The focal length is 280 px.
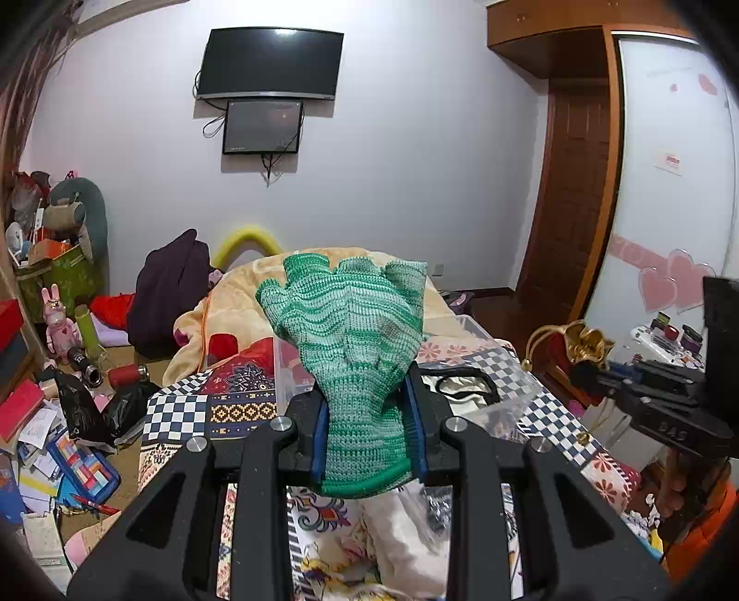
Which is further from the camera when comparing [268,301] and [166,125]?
[166,125]

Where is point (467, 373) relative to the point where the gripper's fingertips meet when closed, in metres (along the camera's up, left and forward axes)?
(-0.055, -0.117, 0.186)

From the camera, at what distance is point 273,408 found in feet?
0.963

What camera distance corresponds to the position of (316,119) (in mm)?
1280

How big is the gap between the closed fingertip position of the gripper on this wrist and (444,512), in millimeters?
137

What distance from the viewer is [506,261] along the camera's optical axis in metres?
2.243

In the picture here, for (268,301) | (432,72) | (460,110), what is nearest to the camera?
(268,301)

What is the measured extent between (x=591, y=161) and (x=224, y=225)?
2.438m

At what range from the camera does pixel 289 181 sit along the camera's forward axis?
1389 millimetres

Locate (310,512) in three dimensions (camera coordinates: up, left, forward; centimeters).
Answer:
(-18.4, 5.1, 19.0)

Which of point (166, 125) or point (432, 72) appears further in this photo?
point (432, 72)

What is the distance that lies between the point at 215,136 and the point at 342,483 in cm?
157.9

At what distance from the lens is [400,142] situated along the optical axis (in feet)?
4.895

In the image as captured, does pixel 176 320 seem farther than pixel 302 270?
Yes

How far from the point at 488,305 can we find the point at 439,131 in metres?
1.401

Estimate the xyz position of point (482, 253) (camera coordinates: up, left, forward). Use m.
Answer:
(0.360, -0.892, 2.096)

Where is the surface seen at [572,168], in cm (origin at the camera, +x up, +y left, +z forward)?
(97.5, -152.2, 156.8)

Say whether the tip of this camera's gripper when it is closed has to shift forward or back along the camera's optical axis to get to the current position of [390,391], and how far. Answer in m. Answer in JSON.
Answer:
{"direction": "back", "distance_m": 0.032}

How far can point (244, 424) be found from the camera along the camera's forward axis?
0.266 meters

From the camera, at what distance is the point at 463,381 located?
1.064 feet

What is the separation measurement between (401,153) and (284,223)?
0.799 meters

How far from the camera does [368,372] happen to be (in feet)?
0.309

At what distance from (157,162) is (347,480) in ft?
5.439

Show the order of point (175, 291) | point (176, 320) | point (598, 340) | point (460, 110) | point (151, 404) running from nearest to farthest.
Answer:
point (598, 340), point (151, 404), point (176, 320), point (175, 291), point (460, 110)

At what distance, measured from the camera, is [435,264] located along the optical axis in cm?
198.1

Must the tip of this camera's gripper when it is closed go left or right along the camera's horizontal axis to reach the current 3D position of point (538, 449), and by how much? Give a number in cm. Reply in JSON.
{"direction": "right", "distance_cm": 4.8}

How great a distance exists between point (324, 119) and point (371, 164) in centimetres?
38.1
